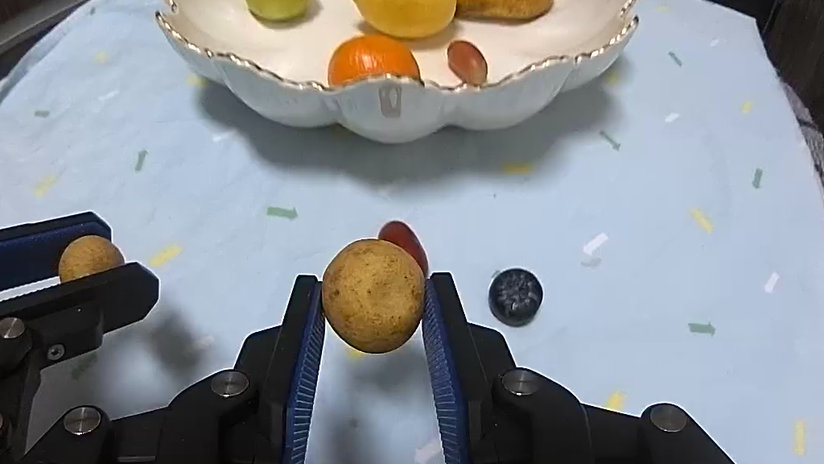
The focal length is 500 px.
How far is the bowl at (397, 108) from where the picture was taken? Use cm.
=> about 18.9 cm
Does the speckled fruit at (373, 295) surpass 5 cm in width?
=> no
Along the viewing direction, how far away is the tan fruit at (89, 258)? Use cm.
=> about 12.3 cm
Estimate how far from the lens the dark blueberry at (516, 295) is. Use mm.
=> about 177 mm
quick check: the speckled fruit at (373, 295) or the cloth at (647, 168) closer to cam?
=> the speckled fruit
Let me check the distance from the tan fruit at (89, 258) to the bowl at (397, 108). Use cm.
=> about 12.2 cm
